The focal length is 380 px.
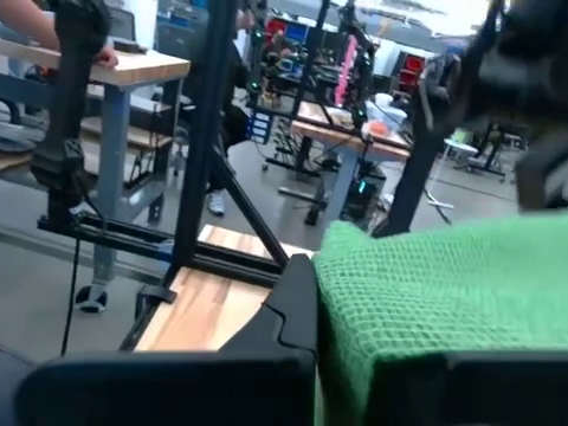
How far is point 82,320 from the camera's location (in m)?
1.541

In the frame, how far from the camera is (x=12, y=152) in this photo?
1.719 m

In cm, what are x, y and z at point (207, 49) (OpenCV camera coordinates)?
(-11.6, -24.9, 57.7)

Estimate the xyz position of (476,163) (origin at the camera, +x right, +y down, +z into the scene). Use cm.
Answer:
(267.1, -68.5, 541.4)

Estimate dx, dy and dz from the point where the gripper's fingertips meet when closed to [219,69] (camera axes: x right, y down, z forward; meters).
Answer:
(-0.106, -0.239, 0.476)

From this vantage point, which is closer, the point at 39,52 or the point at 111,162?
the point at 39,52

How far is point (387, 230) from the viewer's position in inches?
26.54

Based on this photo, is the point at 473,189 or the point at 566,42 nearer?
the point at 566,42

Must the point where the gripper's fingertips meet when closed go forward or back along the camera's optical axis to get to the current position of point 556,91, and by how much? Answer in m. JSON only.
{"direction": "forward", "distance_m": 0.167}

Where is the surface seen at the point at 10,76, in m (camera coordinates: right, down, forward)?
(-1.351, -0.674, 1.832)

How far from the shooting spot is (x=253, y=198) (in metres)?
3.247

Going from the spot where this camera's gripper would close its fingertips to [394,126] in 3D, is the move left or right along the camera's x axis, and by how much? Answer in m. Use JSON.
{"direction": "right", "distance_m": 0.697}

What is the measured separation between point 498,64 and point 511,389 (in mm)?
354

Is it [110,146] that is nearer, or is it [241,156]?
[110,146]

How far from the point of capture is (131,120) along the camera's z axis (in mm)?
1747

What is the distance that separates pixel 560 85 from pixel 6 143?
2055 mm

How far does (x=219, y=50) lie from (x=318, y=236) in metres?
2.370

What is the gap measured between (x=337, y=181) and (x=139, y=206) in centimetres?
120.6

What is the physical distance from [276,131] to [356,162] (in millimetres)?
517

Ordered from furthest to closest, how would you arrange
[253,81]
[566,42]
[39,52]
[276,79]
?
1. [276,79]
2. [253,81]
3. [39,52]
4. [566,42]

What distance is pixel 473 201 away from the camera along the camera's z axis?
437.0cm

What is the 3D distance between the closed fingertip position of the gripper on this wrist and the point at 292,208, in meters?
3.121

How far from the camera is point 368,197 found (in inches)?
112.91

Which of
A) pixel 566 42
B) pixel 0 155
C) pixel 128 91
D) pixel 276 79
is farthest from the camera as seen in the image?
pixel 276 79

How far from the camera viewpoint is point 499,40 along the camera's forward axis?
1.066 ft

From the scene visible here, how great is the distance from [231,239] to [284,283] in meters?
0.779

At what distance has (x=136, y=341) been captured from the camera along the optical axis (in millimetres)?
536
